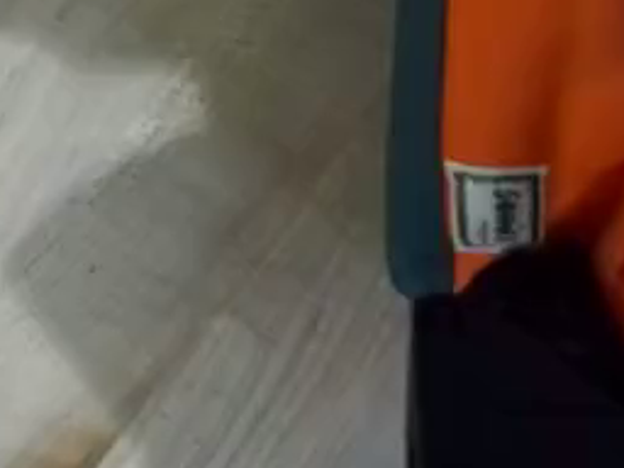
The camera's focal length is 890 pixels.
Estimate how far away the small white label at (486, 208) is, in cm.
17.8
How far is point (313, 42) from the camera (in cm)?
23.2
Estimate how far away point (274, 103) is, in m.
0.231
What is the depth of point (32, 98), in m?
0.215
